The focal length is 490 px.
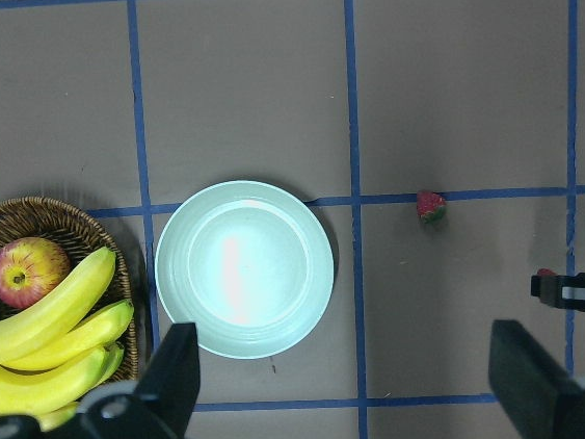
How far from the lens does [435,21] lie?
518 mm

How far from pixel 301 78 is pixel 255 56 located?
57 millimetres

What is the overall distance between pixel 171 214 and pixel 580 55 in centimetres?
48.0

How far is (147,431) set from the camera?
0.092 meters

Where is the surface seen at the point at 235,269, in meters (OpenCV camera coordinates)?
(-0.065, 0.057, 0.554)

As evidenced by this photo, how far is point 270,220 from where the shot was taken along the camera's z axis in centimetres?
54.5

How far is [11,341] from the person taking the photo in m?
0.483

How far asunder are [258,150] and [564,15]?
14.28 inches

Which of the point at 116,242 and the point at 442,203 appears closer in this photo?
the point at 442,203

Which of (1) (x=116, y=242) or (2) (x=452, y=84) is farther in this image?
(1) (x=116, y=242)

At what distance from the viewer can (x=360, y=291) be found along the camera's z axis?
21.87 inches

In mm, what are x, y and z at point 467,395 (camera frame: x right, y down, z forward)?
(203, 205, 562)

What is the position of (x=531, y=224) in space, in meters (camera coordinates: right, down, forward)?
(0.268, 0.005, 0.536)

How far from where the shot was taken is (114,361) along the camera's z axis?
520 mm

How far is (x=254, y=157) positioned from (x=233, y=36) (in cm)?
13.3

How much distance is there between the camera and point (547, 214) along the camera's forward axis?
0.534m

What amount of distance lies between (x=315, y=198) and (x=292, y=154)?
5.5 centimetres

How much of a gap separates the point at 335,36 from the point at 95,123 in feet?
0.931

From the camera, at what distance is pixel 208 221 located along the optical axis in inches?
21.57

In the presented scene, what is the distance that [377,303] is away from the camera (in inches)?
21.87

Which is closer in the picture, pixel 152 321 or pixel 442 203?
pixel 442 203
